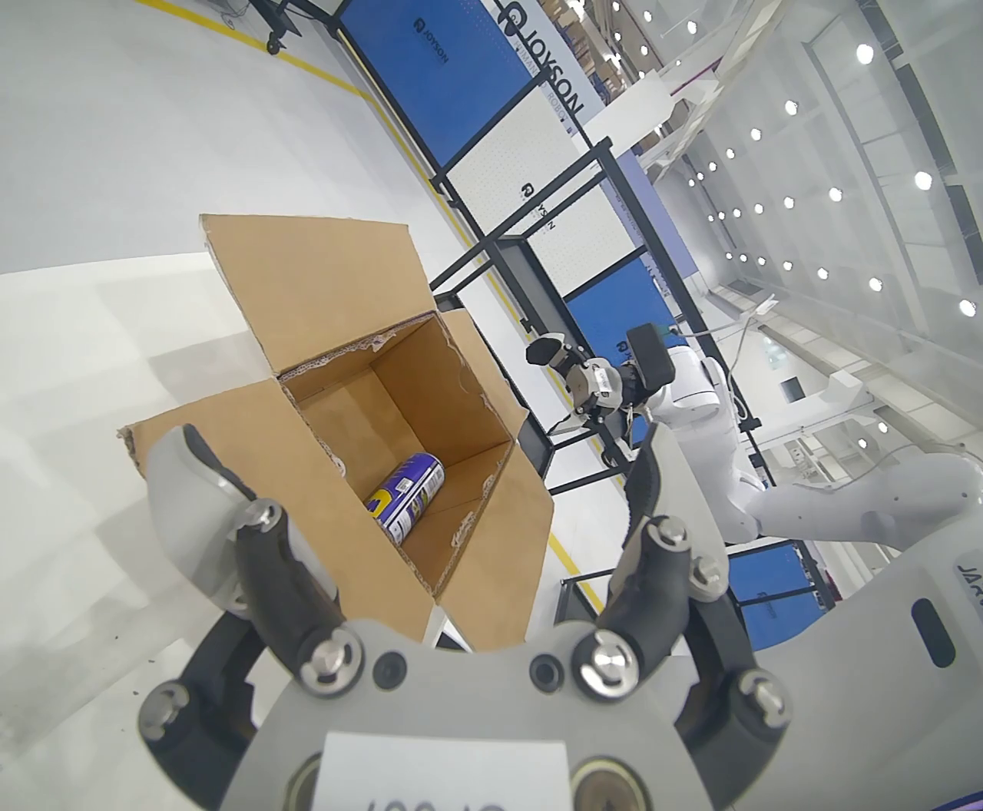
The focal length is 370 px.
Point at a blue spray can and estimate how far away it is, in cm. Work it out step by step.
Pixel: (405, 496)
Edge pixels: (389, 476), (425, 509)
Size in pixels = sqrt((425 - 389)^2 + (509 - 476)^2) = 49 px
Real size: about 6.4 cm
Distance = focal length * real size / size in pixels = 370 * 6.4 / 49 = 48.3 cm
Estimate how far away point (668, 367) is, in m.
0.385
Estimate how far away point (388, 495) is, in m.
0.452
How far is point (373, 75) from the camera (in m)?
2.838
